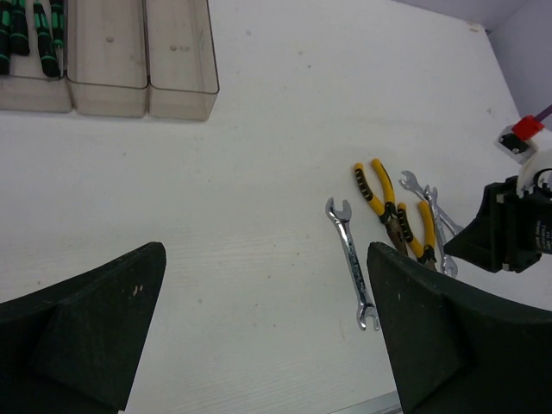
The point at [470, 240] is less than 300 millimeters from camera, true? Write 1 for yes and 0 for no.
0
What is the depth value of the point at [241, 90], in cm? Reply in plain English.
The z-distance from the camera to the point at [241, 90] is 47.5 centimeters.
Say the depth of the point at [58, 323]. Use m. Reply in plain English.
In camera coordinates, the point at [58, 323] has a depth of 0.078 meters.
